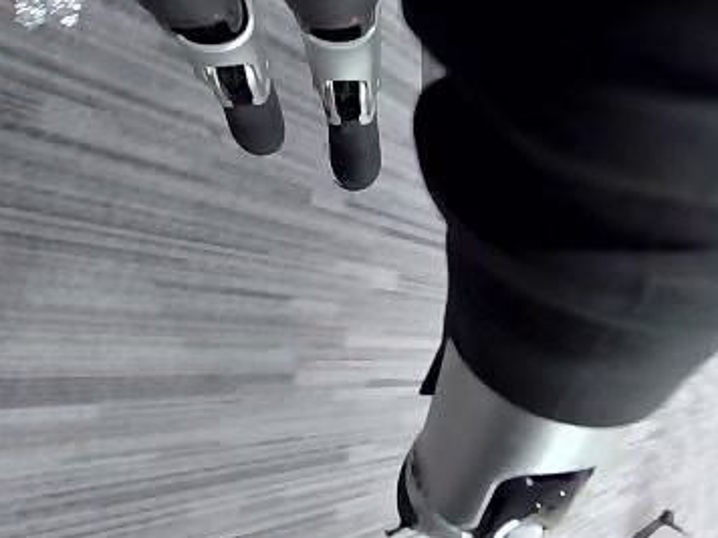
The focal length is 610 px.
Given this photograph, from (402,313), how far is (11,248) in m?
0.69

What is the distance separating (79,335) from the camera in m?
0.76

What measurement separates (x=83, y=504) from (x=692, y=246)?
876mm

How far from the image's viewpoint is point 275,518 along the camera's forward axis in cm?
106.9

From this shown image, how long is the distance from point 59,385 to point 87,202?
215mm

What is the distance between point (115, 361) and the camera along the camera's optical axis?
79.6 cm

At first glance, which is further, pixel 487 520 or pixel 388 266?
pixel 388 266

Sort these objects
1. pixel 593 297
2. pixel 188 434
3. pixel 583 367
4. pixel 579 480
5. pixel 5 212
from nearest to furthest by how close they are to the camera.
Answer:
pixel 593 297
pixel 583 367
pixel 579 480
pixel 5 212
pixel 188 434

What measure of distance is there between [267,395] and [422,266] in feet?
1.33

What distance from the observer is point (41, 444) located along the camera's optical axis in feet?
2.48

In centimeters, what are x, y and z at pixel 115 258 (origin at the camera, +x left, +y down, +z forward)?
(28.3, -1.1, 76.2)

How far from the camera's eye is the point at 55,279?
72.0cm

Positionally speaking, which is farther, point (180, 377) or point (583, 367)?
point (180, 377)

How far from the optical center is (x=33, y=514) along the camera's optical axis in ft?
2.53

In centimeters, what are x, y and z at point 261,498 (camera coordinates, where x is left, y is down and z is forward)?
(15.6, 37.6, 103.3)

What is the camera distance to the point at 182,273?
0.83 meters

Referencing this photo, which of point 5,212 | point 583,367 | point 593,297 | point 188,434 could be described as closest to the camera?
point 593,297

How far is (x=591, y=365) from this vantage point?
125 millimetres

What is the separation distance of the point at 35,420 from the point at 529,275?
77.4 cm

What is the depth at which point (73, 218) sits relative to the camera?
0.72m

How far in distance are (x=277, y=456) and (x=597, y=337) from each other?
39.00 inches

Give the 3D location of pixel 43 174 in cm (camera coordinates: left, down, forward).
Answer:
(32.5, -9.8, 68.3)

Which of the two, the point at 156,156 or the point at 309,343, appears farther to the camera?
the point at 309,343
